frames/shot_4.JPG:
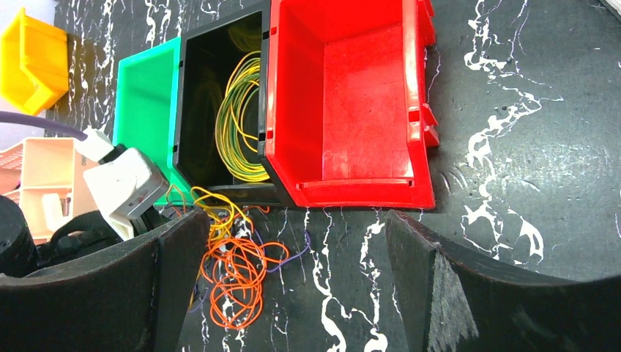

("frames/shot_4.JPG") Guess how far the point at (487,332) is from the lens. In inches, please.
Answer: 2.6
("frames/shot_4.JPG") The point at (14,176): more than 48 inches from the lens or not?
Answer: no
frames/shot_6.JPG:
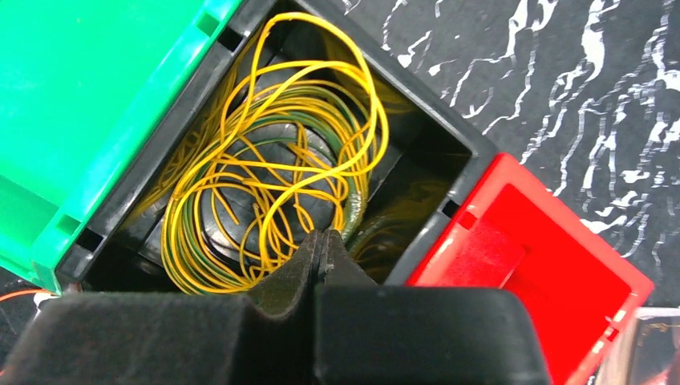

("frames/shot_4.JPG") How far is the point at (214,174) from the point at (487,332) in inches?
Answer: 12.8
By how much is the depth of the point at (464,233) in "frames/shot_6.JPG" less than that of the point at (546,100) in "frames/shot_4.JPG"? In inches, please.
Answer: 2.9
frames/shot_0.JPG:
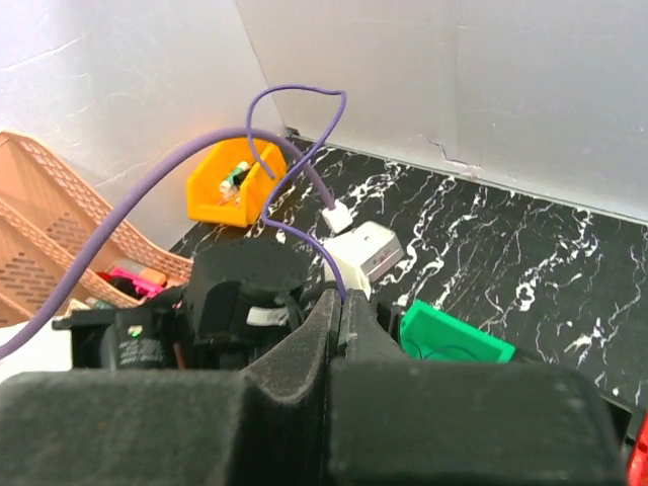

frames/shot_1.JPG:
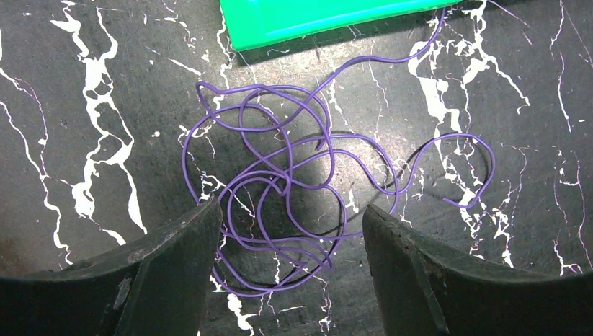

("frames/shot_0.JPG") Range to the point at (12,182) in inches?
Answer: 24.4
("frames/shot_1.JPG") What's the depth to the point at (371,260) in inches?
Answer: 5.2
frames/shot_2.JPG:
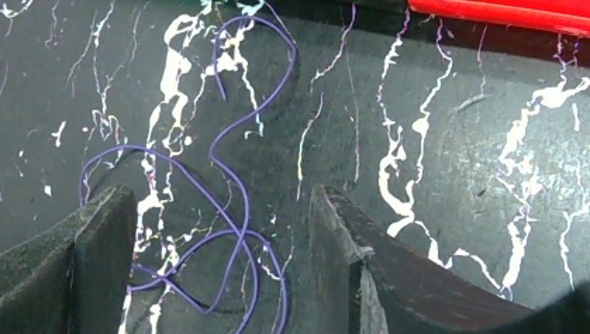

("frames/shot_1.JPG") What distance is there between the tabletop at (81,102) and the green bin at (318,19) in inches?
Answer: 5.3
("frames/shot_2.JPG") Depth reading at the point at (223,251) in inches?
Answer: 12.1
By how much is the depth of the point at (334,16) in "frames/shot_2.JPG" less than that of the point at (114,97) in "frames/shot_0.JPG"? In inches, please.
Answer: 14.9
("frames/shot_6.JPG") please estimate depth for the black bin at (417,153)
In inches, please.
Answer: 8.0
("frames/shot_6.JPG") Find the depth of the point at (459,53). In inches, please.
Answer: 8.9
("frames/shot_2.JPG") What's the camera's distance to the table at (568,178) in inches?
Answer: 10.2
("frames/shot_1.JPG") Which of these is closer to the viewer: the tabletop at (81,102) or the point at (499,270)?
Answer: point at (499,270)
